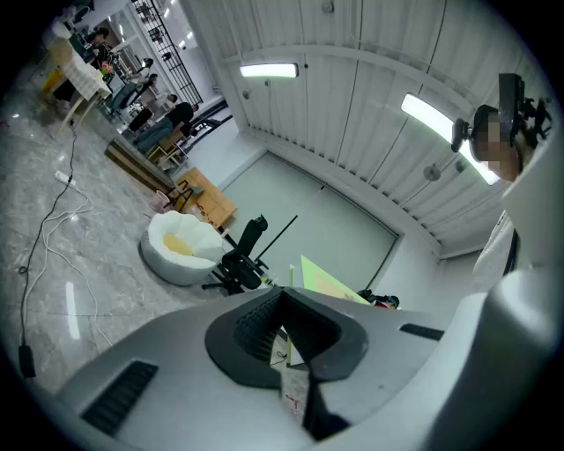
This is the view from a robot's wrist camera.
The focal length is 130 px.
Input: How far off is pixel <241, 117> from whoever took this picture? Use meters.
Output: 2.79
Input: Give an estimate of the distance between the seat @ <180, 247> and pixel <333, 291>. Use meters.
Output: 1.39
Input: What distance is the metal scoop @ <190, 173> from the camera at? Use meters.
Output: Not found.
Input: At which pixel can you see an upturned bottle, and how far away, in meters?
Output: Not in the image.
